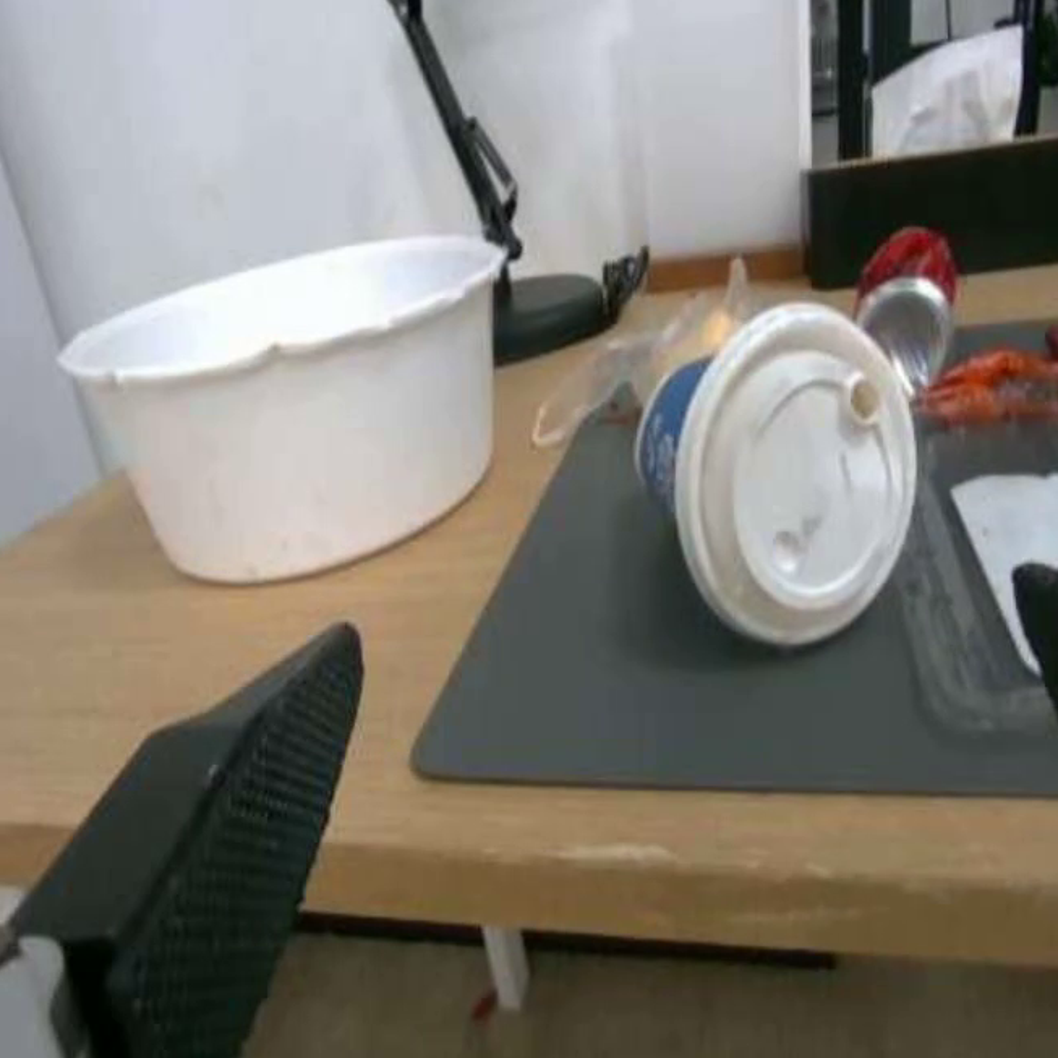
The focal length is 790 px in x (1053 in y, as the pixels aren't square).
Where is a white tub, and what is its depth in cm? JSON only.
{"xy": [295, 409], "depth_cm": 35.7}
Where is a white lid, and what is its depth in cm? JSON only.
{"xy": [797, 433], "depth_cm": 26.3}
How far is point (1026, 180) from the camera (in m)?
0.641
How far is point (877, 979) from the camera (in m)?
1.094
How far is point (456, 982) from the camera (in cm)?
119.4
